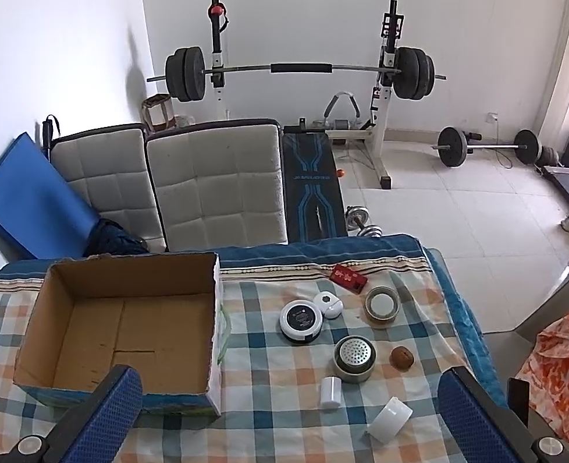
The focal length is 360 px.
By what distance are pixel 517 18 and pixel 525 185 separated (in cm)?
127.0

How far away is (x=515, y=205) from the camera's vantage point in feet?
6.819

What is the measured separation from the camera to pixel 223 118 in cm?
215.0

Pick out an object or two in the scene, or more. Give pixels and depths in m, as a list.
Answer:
- round black-and-white tin (302,321): 0.605 m
- cardboard box (123,330): 0.605 m
- small white cylinder (331,392): 0.505 m
- small white puck (328,304): 0.634 m
- brown ball (402,357): 0.547 m
- red packet (348,276): 0.683 m

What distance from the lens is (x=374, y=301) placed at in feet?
2.056

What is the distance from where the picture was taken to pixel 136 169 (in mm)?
1082

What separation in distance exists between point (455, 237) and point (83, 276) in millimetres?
1820

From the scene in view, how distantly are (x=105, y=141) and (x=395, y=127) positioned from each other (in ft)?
6.855

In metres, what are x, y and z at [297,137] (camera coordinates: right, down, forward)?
(0.080, -0.587, 2.183)

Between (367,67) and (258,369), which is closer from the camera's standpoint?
(258,369)

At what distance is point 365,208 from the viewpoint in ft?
6.542

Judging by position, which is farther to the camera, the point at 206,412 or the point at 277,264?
the point at 277,264

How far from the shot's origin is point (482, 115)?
240.8cm

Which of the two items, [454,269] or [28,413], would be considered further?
[454,269]

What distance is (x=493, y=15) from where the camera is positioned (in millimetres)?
1828

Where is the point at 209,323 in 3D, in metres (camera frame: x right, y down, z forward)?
(-0.136, 0.164, 0.622)

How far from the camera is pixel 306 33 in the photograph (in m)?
2.018

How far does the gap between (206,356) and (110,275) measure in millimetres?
240
